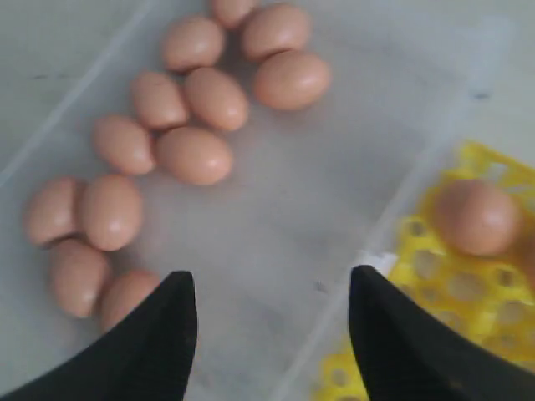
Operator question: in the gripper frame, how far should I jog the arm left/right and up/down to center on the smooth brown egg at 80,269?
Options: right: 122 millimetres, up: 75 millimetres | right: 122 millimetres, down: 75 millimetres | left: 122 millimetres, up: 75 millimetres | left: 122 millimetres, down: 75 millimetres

left: 122 millimetres, down: 75 millimetres

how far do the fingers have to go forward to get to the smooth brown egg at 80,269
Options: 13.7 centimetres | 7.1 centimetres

13.7 centimetres

